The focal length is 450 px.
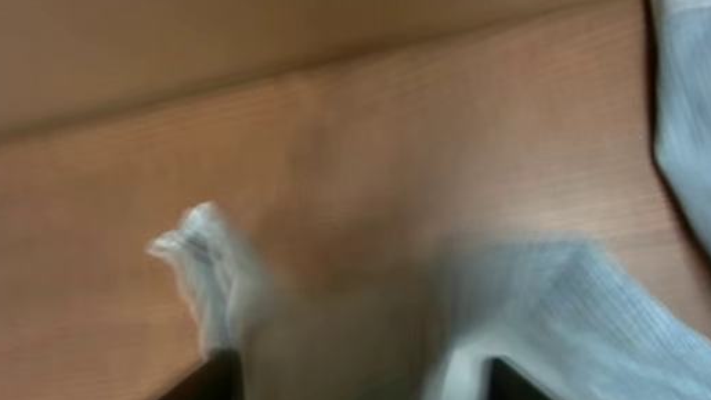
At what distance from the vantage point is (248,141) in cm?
36.2

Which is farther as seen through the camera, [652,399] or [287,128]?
[287,128]

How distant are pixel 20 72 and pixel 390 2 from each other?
10.09 inches

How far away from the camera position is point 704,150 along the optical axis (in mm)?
285

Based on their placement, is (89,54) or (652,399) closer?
(652,399)

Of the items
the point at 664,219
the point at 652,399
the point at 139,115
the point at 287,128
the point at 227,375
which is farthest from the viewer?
the point at 139,115

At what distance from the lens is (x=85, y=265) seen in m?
0.378

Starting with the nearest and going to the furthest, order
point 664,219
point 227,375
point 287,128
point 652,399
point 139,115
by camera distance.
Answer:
point 227,375 → point 652,399 → point 664,219 → point 287,128 → point 139,115

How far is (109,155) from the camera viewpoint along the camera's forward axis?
39.0cm

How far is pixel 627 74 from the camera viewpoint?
0.305 m

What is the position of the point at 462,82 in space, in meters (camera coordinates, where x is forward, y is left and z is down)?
(0.330, -0.079, -0.086)

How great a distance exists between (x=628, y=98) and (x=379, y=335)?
9.24 inches

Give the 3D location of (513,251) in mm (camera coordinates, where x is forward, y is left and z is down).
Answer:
(302, -107, 35)

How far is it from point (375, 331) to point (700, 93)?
26.9cm

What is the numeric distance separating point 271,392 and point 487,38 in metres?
0.301

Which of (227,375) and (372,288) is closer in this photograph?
(227,375)

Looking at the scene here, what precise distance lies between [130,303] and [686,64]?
44.4 centimetres

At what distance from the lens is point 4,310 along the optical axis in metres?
0.388

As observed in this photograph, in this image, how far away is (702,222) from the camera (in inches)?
10.97

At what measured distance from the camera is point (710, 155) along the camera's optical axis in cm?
28.4

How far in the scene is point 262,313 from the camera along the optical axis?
1.096 ft

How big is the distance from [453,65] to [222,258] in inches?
8.98

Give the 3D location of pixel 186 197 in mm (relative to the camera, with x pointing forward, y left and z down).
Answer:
(366, 137, -2)
